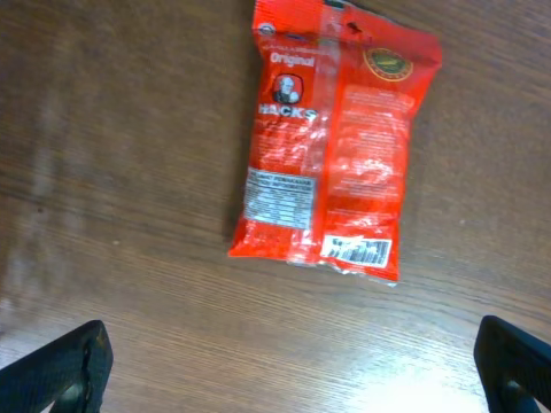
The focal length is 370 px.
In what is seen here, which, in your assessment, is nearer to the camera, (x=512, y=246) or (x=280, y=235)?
(x=280, y=235)

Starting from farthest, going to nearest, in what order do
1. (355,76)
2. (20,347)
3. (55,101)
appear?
(20,347)
(55,101)
(355,76)

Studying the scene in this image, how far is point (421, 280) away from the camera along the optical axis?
0.261m

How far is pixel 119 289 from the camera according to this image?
0.852 feet

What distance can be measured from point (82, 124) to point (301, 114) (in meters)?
0.140

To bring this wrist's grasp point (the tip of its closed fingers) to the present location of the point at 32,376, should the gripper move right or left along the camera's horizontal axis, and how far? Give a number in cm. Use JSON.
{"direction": "left", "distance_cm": 4.9}

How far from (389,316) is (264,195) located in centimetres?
13.1

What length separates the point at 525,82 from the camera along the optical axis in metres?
0.239

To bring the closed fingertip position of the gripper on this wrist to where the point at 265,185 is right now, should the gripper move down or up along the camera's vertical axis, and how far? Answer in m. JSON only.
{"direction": "up", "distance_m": 0.046}

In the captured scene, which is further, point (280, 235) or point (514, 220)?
point (514, 220)

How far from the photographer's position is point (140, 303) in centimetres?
26.1

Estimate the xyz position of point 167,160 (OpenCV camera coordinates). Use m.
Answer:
(-0.070, -0.030, 0.246)

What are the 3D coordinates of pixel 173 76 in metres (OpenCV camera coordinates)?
(-0.063, -0.082, 0.237)

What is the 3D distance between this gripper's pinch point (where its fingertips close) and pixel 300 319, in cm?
17.6

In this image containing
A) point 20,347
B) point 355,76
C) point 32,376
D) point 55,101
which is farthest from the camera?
point 20,347

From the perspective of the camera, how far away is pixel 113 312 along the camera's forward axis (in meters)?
0.262

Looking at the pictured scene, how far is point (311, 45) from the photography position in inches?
8.44

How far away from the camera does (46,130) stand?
242 mm

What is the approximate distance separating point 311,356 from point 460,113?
199 millimetres

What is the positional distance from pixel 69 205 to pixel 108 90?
79 millimetres

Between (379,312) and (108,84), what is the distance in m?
0.237

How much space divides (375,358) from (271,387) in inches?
3.14

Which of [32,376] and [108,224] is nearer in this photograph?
[32,376]

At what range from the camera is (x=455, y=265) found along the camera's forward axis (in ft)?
0.849

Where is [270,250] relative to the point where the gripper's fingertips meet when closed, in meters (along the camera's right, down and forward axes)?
(-0.007, -0.007, 0.132)

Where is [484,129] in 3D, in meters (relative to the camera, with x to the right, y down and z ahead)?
(0.142, -0.052, 0.244)

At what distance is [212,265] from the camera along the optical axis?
0.257 m
